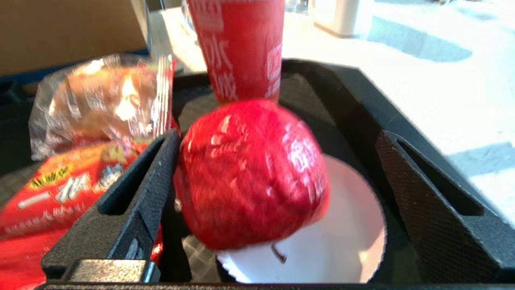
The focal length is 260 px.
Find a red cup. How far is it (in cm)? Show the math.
Location: (241, 48)
Opposite edges: (202, 52), (281, 52)
Size in pixels = 281 - 202 = 79 px
Physical size ≈ 6.2 cm
Depth = focal length × physical size / size in pixels = 260 × 6.2 / 79 = 20.4 cm
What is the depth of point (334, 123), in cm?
25.1
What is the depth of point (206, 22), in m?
0.179
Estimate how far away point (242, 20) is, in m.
0.175
